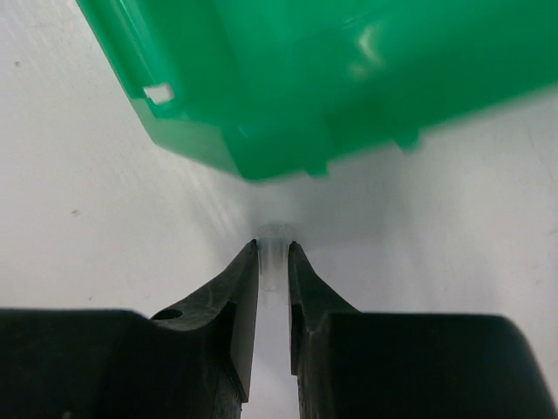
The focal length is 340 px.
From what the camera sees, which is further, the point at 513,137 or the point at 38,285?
the point at 38,285

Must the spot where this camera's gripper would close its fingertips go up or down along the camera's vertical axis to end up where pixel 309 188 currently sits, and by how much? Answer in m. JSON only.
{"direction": "up", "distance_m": 0.027}

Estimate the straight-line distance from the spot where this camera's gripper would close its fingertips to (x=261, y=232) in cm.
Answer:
1.0

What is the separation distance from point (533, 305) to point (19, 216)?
0.250 m

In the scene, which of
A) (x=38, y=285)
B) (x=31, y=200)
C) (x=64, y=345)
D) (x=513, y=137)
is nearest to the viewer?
(x=64, y=345)

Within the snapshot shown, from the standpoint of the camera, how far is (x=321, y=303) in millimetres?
83

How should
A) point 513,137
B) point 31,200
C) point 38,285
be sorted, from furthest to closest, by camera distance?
1. point 38,285
2. point 31,200
3. point 513,137

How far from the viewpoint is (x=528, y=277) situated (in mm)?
162

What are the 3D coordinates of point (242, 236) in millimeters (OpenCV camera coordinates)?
(-20, 14, 155)

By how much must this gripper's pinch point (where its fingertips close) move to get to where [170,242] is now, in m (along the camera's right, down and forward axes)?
(-0.048, -0.003, 0.009)

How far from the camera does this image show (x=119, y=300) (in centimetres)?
17.8

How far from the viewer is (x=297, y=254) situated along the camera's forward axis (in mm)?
126

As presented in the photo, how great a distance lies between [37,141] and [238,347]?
0.389ft

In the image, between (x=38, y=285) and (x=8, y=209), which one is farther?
(x=38, y=285)

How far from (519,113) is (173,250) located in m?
0.154

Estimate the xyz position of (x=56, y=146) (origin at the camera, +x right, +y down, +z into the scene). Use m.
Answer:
(-0.093, -0.024, 0.136)

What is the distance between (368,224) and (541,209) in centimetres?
7.3

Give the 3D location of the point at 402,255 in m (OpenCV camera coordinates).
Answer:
(0.053, 0.022, 0.158)

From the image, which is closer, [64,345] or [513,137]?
[64,345]

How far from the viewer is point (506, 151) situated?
0.132 metres

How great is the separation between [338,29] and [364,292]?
0.118 m

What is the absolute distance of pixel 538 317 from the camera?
17.4 centimetres

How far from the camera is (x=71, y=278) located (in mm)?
172

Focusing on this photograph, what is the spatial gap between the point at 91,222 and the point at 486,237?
0.583ft

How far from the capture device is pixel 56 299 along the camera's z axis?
0.179 metres

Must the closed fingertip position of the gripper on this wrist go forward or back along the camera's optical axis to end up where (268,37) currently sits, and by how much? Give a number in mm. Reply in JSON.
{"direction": "back", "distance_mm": 37}

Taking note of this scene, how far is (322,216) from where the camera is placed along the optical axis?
0.149m
